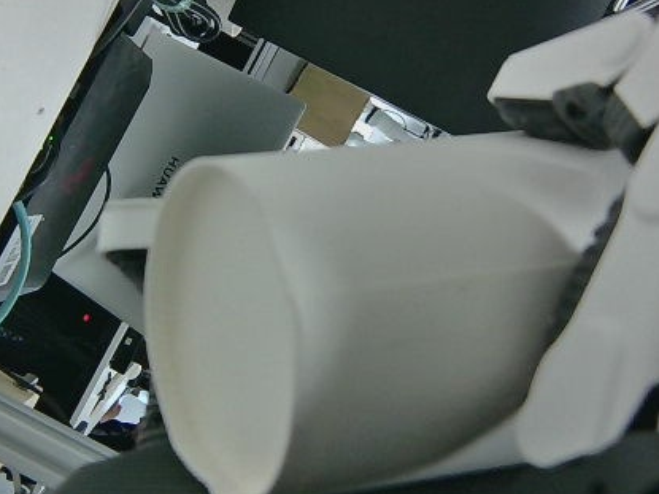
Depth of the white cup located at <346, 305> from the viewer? 3.8 inches.
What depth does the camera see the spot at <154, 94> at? 33.0 inches.
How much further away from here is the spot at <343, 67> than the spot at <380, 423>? 23.5 inches.
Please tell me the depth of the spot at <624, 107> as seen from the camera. 4.2 inches.
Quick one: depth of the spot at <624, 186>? 4.2 inches.
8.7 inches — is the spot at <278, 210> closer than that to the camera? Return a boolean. True
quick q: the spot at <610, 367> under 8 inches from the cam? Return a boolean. True
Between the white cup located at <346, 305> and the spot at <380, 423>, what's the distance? 0.7 inches.
